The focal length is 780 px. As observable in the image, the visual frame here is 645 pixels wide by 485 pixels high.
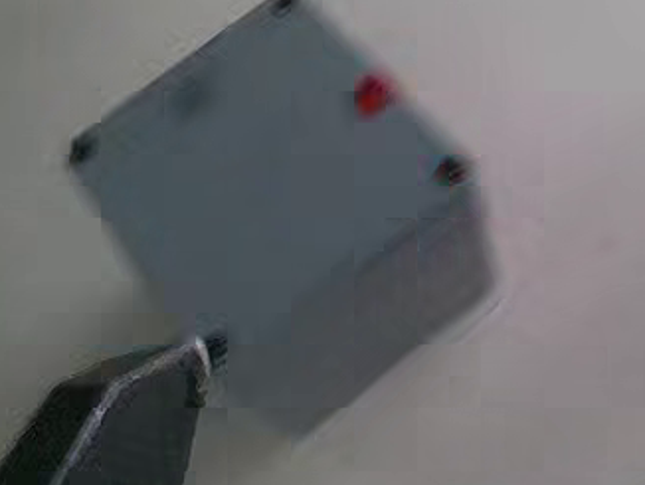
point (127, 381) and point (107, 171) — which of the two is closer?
point (127, 381)

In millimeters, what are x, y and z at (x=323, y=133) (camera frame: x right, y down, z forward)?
(1, -25, 181)

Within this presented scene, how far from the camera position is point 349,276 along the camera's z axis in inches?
6.45

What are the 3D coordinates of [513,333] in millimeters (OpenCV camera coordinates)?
(51, 24, 202)

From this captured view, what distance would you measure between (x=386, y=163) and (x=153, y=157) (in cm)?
5.7

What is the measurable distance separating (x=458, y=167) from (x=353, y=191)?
23 mm

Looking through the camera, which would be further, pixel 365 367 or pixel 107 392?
pixel 365 367

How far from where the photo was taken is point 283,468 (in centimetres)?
20.7

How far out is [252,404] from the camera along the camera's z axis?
181mm

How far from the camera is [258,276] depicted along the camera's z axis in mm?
168

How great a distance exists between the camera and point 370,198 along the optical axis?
0.169m

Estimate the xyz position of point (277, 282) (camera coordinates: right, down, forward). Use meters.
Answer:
(-0.009, 0.009, 0.166)

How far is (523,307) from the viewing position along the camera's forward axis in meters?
0.204

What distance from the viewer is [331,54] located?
0.191 meters

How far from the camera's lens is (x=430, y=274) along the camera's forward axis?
0.183 meters

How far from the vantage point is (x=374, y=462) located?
0.654 feet

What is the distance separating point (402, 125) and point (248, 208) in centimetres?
3.9

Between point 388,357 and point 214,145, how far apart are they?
0.229ft

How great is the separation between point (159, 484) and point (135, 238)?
10.3cm

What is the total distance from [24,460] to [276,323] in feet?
0.309
